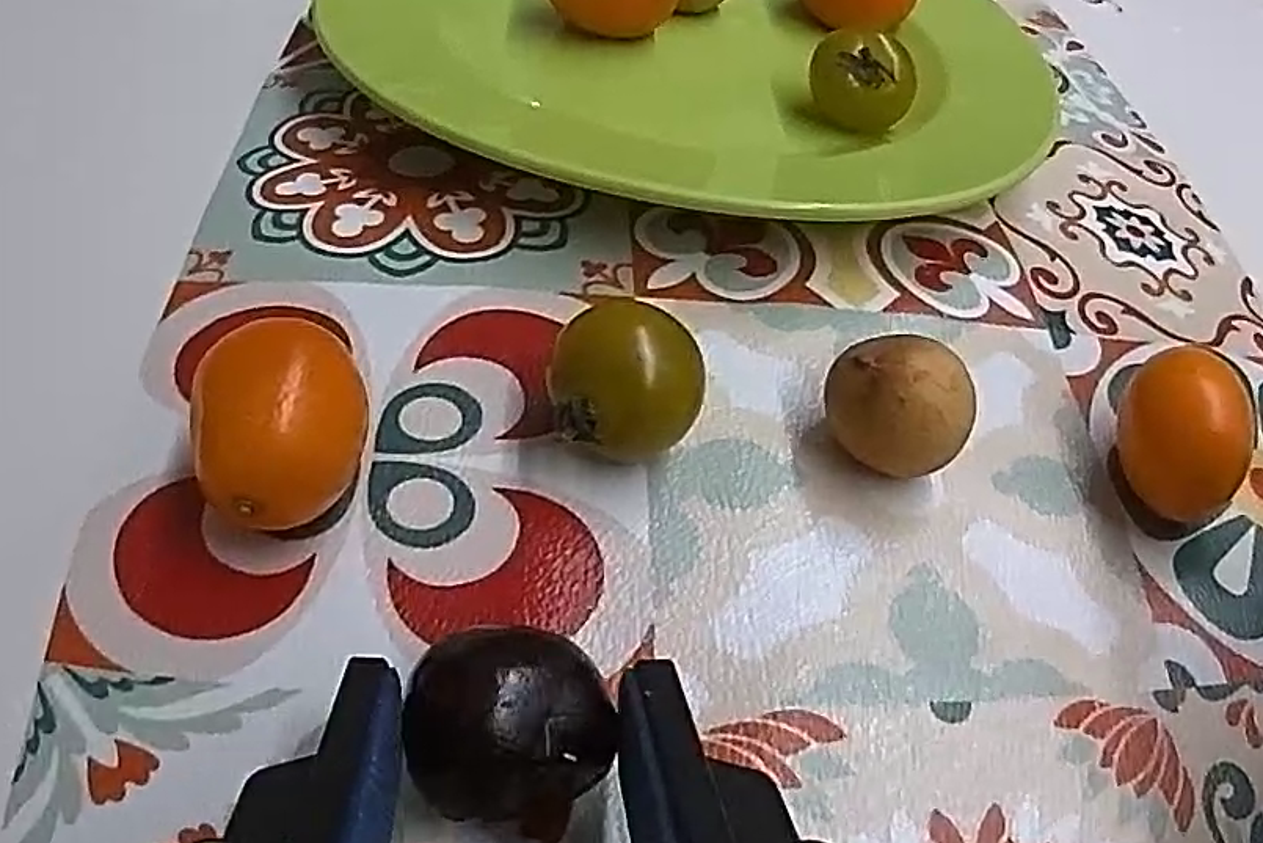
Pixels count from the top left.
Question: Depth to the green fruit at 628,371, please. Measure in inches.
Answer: Approximately 6.3in.

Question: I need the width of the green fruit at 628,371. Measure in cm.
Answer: Approximately 2.7cm.

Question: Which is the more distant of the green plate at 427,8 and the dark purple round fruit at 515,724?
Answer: The green plate.

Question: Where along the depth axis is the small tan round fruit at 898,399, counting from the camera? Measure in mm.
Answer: Approximately 158mm.

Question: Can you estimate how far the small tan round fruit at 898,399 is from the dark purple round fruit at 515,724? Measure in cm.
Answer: Approximately 8.9cm.

